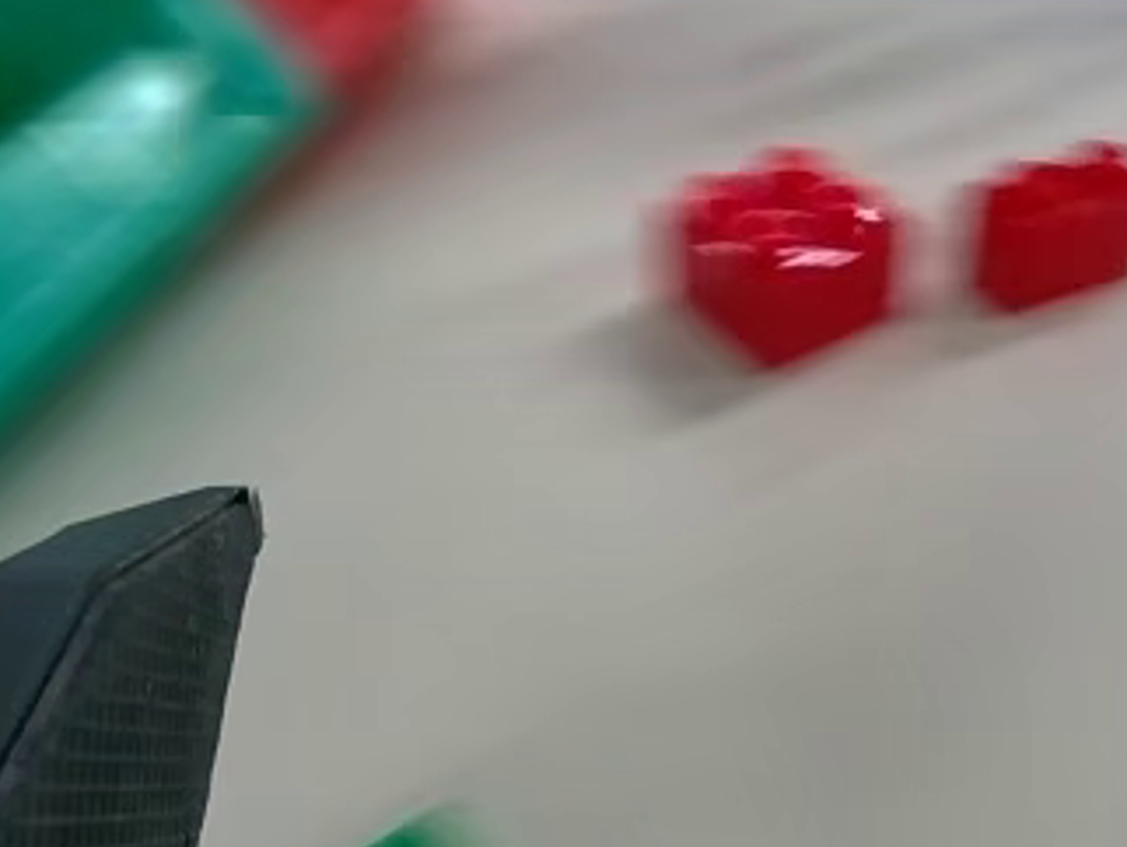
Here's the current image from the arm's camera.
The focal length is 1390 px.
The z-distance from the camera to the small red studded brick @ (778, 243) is 23.2 centimeters.
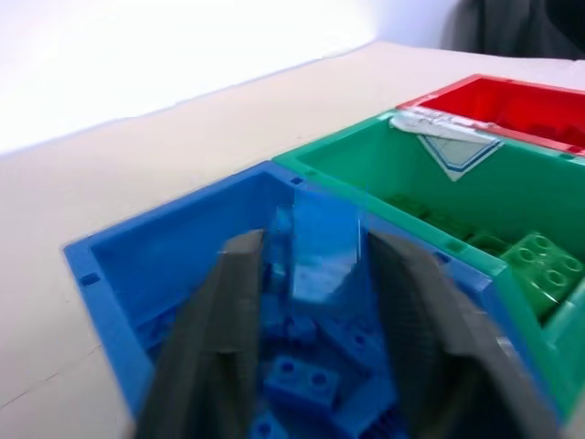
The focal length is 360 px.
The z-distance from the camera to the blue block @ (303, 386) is 17.0 centimeters.
